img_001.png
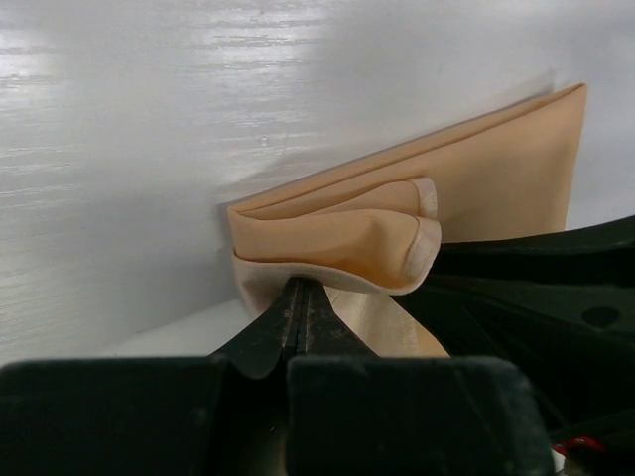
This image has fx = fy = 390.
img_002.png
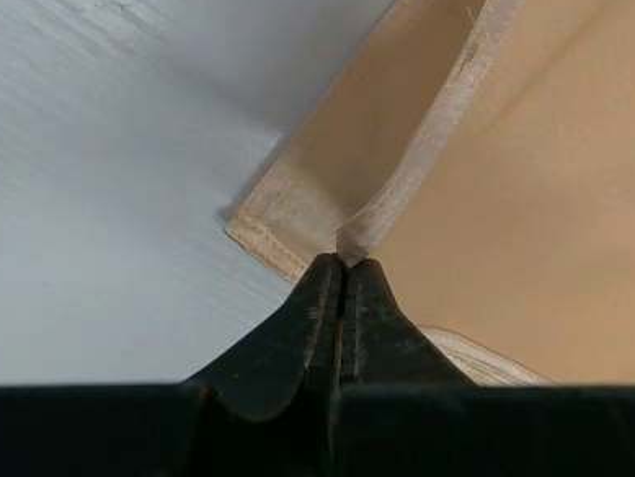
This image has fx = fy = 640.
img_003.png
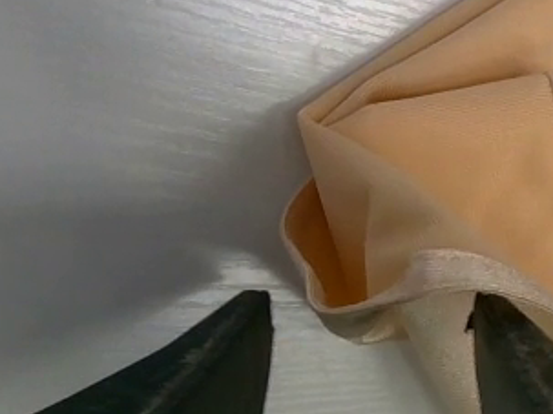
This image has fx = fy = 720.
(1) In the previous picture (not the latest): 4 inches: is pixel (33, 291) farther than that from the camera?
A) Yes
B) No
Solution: A)
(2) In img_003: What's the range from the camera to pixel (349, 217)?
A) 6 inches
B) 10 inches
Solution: A)
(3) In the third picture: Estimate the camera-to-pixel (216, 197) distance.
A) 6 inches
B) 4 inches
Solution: A)
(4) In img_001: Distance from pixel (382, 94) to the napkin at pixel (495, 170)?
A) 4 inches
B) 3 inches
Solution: B)
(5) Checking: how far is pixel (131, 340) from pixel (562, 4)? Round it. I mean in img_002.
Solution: 6 inches.
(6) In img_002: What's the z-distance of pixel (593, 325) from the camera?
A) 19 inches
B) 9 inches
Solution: B)
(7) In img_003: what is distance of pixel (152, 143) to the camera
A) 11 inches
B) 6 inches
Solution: B)
